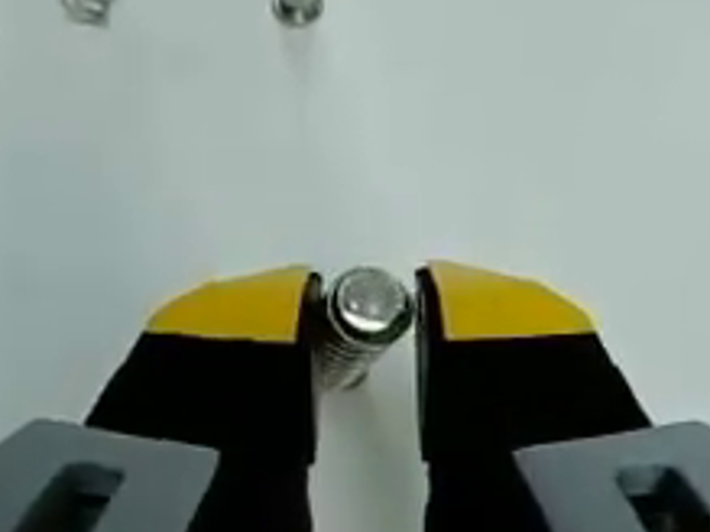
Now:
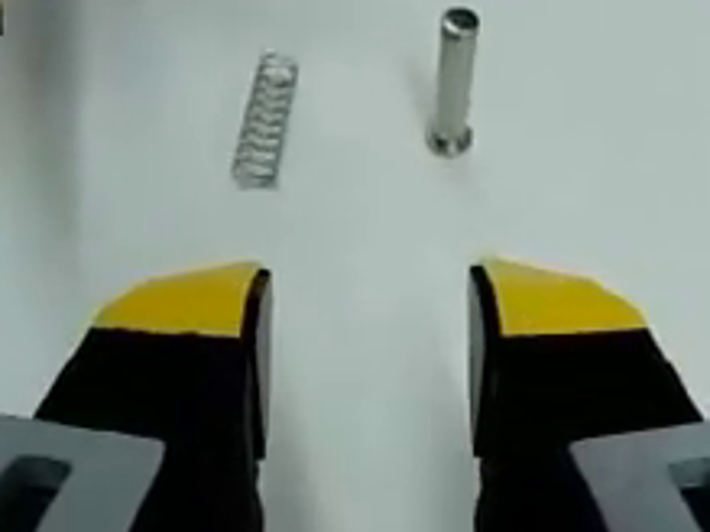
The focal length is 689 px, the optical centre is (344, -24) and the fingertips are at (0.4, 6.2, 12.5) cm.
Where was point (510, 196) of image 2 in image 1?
[352, 79]
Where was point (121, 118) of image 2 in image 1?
out of view
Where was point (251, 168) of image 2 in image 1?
[84, 1]
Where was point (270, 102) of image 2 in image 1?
out of view
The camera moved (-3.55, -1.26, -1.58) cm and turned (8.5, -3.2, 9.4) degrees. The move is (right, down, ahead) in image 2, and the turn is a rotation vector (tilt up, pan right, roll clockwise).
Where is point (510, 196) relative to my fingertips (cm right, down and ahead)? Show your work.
Match in image 1: (352, 79)
Lens distortion: too large to triangulate
Depth ≈ 21.9 cm
Right of the camera ≈ 5.6 cm
Down from the camera ≈ 7.4 cm
Offset = (right, down, depth) - fingertips = (5.6, 7.4, 21.9) - (0.4, 6.2, 12.5) = (5.2, 1.2, 9.4) cm
Between the fingers? no
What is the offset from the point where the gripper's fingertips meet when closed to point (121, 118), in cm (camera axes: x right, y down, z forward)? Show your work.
Match in image 1: out of view, so can't triangulate
Depth ≈ 25.4 cm
Right of the camera ≈ -8.7 cm
Down from the camera ≈ 5.5 cm
Offset = (right, down, depth) - fingertips = (-8.7, 5.5, 25.4) - (0.4, 6.2, 12.5) = (-9.1, -0.7, 12.9) cm
Between the fingers? no
